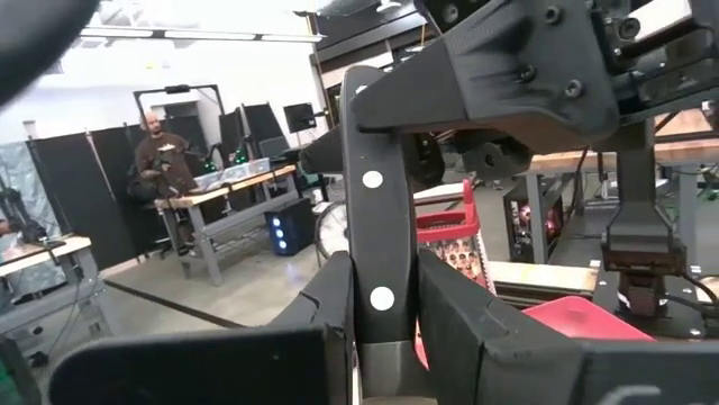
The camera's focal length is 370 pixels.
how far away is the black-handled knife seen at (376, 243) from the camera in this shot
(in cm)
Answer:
10.1 cm
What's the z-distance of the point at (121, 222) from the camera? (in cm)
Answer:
384.1 cm
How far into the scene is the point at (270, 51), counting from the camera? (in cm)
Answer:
504.4 cm
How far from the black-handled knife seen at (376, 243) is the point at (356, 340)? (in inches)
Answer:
1.7 in
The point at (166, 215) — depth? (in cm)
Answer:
344.8 cm
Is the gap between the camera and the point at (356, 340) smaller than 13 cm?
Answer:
Yep
